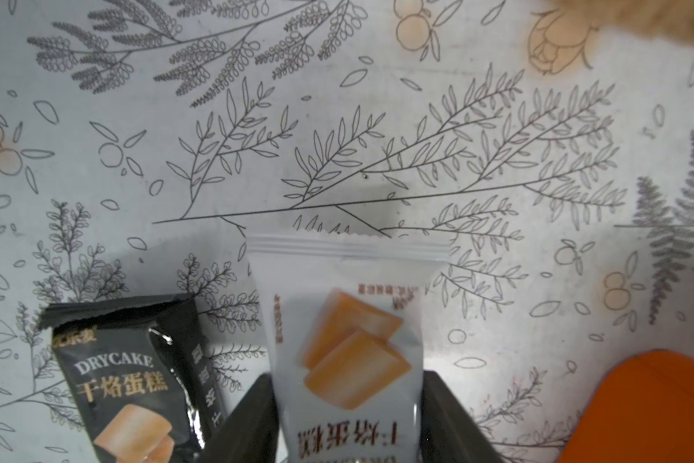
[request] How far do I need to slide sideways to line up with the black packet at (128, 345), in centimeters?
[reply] left by 6.8 centimeters
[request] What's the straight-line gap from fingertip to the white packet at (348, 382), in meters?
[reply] 0.017 meters
